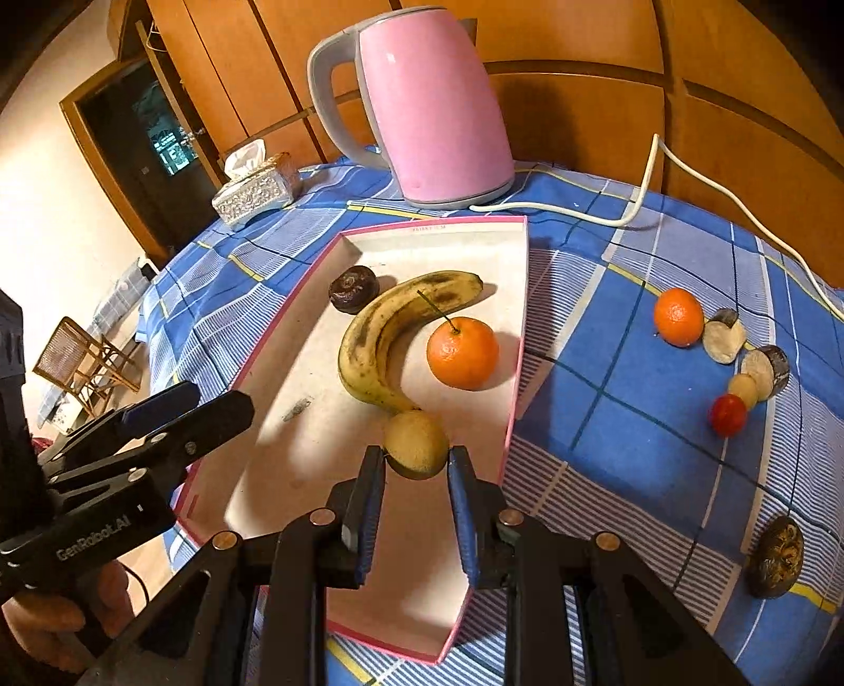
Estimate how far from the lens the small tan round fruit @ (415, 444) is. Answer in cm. 11.5 centimetres.
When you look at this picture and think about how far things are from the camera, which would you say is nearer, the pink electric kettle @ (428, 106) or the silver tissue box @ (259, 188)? The pink electric kettle.
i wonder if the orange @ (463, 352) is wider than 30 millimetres Yes.
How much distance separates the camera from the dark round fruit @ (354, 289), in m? 0.242 metres.
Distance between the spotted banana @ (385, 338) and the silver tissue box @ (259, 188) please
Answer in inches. 20.8 inches.
